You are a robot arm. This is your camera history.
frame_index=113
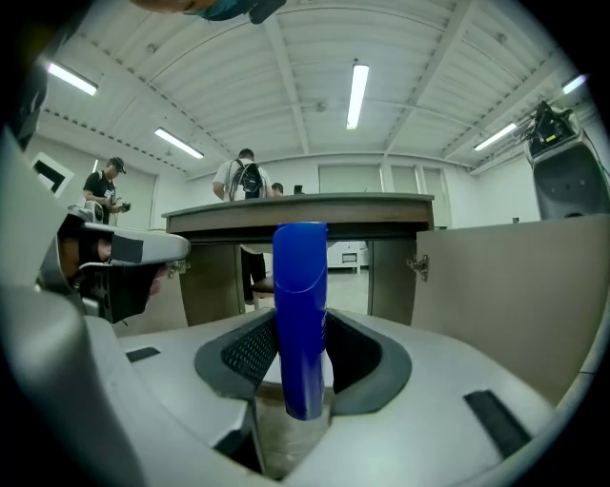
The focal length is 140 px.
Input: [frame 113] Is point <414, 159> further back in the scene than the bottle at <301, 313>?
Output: yes
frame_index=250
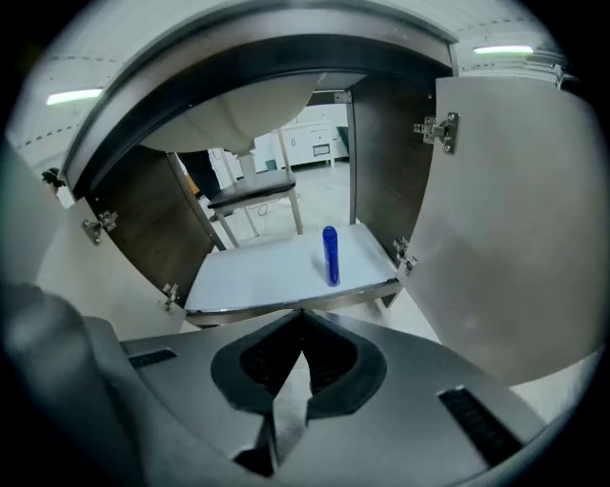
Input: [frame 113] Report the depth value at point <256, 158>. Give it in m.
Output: About 3.1 meters from the camera.
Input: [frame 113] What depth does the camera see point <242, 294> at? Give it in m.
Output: Roughly 0.7 meters from the viewpoint.
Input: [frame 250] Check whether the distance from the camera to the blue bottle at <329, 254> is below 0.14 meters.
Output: no
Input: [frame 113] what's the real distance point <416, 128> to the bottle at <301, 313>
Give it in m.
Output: They're about 3.6 meters apart.
